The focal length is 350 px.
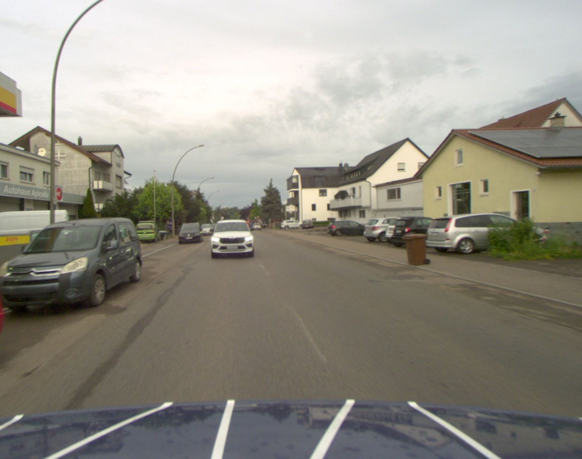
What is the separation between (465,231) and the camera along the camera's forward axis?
48.8 ft

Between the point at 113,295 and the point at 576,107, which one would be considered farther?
the point at 576,107

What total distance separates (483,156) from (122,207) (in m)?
36.0

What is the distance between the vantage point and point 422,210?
88.6ft

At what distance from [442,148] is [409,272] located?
49.7 feet

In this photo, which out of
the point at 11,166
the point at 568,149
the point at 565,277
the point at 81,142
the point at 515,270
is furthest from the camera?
the point at 81,142

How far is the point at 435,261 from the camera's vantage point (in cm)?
1360

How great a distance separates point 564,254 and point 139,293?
1350 cm

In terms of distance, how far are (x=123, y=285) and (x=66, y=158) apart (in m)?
39.6

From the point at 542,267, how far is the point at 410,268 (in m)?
3.39

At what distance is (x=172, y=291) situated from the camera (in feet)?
27.5

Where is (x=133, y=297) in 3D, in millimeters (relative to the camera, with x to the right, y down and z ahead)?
(-3620, 1555, 7574)

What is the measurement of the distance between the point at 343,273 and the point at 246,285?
3420mm

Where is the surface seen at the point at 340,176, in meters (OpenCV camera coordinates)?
(8.83, -10.37, 71.57)

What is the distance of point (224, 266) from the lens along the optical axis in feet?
41.5

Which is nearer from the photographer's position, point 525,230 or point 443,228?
point 525,230

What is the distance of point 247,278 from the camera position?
9.72 metres

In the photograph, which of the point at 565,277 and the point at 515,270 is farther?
the point at 515,270

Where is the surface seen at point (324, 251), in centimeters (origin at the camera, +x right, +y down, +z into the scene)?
(146, 108, 1845)

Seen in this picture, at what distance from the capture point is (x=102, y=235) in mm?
7018

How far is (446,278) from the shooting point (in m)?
10.7

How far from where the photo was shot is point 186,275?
10.7 meters

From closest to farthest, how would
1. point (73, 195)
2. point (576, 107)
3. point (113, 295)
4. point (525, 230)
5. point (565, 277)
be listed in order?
point (113, 295), point (565, 277), point (525, 230), point (73, 195), point (576, 107)
